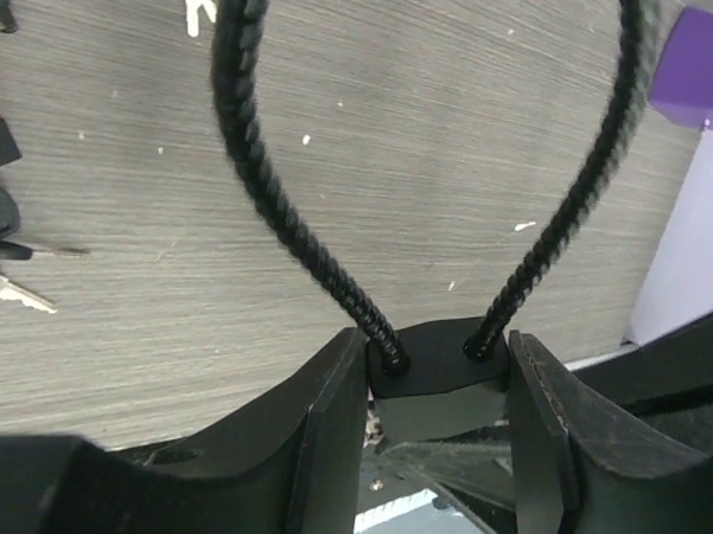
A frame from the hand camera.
Quick one: depth of the point at (x=373, y=77)? 36.2 centimeters
how far between the point at (x=373, y=77) and the point at (x=499, y=89) 11.4 centimeters
Camera distance of the point at (x=705, y=298)? 68.1 centimeters
Which of the point at (x=701, y=173) and the point at (x=543, y=356) is at the front, depth-wise? the point at (x=543, y=356)
Give the 3D distance separating the point at (x=543, y=356) and the point at (x=53, y=319). 26.6 centimeters
